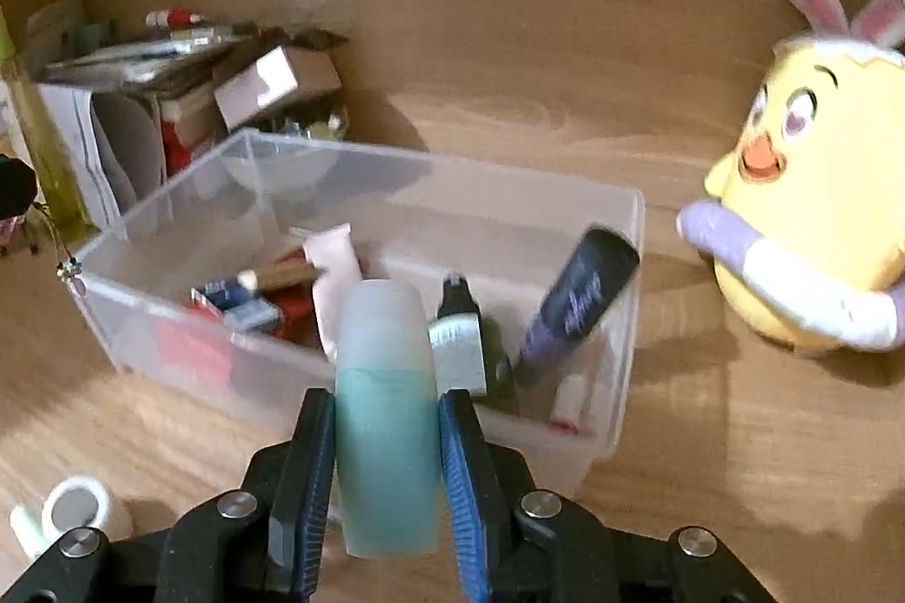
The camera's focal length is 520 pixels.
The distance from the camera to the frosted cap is 13.0 cm.
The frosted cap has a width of 2.2 cm.
